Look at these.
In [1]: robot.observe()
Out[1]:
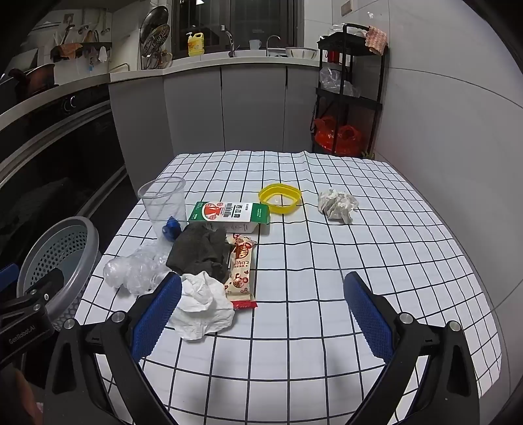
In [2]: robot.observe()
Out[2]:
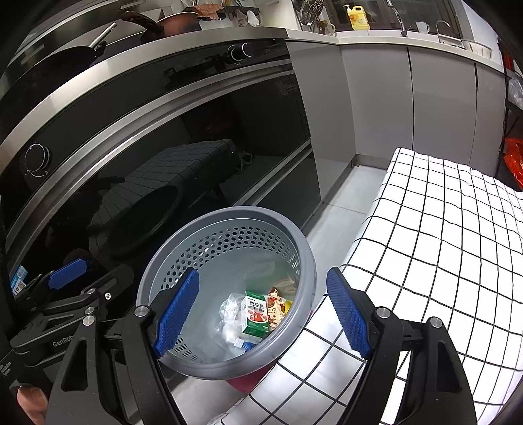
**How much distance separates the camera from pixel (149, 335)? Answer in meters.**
0.060 m

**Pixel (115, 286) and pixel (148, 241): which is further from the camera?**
Pixel (148, 241)

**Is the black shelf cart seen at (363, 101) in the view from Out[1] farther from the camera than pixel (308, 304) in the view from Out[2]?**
Yes

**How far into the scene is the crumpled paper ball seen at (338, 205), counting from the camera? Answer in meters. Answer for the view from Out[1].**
0.323 m

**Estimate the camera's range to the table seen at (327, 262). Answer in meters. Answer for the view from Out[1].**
0.269 m

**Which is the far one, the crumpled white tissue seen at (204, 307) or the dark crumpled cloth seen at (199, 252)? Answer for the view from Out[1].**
The dark crumpled cloth

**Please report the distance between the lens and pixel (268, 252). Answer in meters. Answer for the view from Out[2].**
0.364 m

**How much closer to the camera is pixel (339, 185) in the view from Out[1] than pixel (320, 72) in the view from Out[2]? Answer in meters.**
0.160 m

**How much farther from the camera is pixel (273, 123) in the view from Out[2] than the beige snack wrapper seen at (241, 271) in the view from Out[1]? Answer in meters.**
0.287 m

